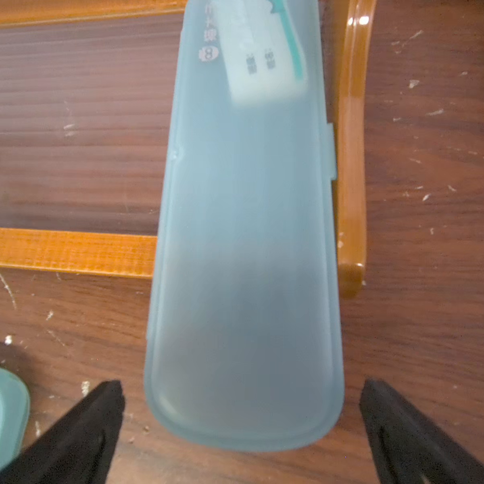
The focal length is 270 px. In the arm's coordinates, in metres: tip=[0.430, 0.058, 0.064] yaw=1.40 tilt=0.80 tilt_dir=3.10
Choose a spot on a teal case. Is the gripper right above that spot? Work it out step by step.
Teal case: at (244, 382)
Spot straight below the gripper: (231, 398)
Offset right in the picture ≈ 0.004 m
Offset up in the picture ≈ 0.005 m
Picture right, in the arm's axes = (cos(yaw), sin(yaw)) = (cos(1.40), sin(1.40)) = (0.170, 0.985)
Picture up, in the arm's axes = (-sin(yaw), cos(yaw)) = (-0.985, 0.170)
Move = offset right × picture right + offset up × picture up = 0.004 × (0.170, 0.985) + 0.005 × (-0.985, 0.170) = (-0.004, 0.005) m
Goal = tip + move = (0.430, 0.058) + (-0.004, 0.005) = (0.426, 0.063) m
Length of the move = √((-0.004)² + 0.005²) = 0.006 m
Lined up (within 0.02 m)? 0.006 < 0.02, so yes
